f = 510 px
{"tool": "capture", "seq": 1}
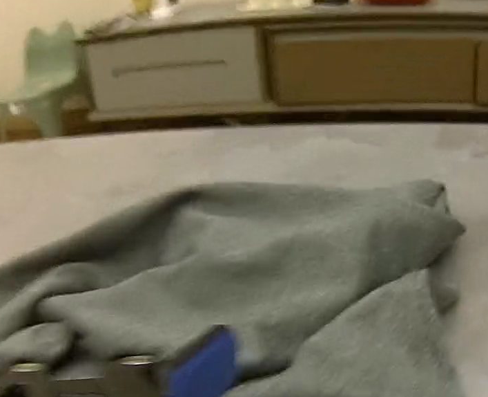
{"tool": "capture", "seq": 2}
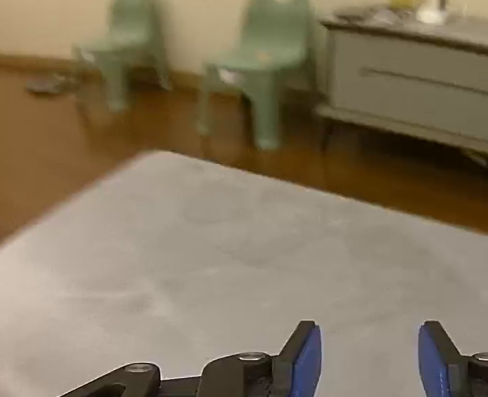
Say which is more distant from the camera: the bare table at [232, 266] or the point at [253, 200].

The point at [253, 200].

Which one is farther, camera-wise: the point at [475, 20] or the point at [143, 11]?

The point at [143, 11].

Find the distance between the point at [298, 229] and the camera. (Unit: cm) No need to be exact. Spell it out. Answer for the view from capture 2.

Forty-eight centimetres.

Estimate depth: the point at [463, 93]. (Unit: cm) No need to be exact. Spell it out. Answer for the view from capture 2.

One hundred twenty-nine centimetres.

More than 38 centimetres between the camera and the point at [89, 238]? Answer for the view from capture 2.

Yes.

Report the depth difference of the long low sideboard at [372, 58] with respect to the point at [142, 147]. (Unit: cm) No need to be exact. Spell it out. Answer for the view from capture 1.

Seventy-nine centimetres.

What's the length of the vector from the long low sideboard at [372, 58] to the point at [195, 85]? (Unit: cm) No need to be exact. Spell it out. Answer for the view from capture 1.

Fifty-eight centimetres.

